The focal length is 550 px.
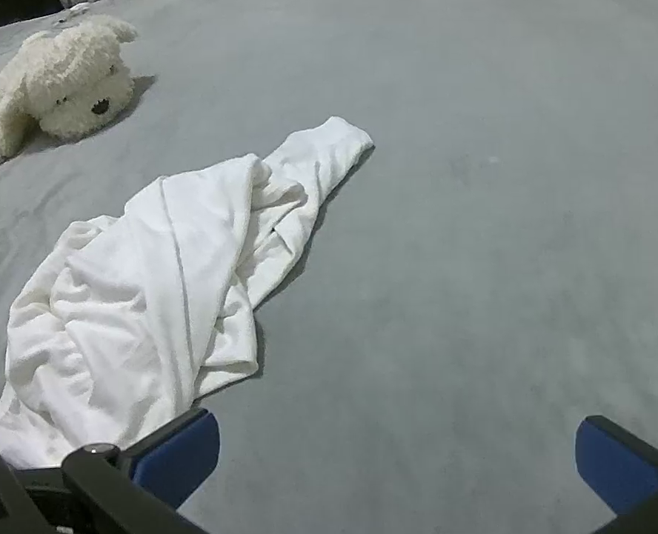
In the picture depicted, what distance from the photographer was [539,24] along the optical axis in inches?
21.70

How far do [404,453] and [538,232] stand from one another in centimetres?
15.2

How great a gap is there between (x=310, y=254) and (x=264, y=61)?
0.364 meters

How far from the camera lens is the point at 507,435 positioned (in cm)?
20.5

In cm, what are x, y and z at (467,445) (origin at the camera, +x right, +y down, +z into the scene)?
(5.4, 7.1, 20.6)

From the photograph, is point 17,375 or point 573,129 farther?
point 573,129

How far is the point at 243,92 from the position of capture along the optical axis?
0.530 m

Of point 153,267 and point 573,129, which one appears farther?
point 573,129

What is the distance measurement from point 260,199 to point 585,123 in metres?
0.246

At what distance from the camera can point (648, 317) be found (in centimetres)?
23.1

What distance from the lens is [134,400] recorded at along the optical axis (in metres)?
0.239

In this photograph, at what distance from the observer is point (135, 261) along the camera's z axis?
283 millimetres

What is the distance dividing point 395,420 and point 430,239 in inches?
4.67

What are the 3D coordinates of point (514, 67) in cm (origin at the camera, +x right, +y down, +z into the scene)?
(16.7, -18.7, 46.7)

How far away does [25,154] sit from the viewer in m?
0.555

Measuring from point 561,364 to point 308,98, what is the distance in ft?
1.147

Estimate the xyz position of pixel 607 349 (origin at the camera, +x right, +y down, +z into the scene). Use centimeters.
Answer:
(12.4, 3.7, 22.4)

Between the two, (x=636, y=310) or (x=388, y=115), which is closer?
(x=636, y=310)

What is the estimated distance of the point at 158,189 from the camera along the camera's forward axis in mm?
333

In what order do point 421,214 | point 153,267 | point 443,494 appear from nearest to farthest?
point 443,494 → point 153,267 → point 421,214

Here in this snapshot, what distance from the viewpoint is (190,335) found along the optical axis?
0.259m

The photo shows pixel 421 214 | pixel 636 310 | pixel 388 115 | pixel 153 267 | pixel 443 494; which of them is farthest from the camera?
pixel 388 115

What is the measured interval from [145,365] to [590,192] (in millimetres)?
271
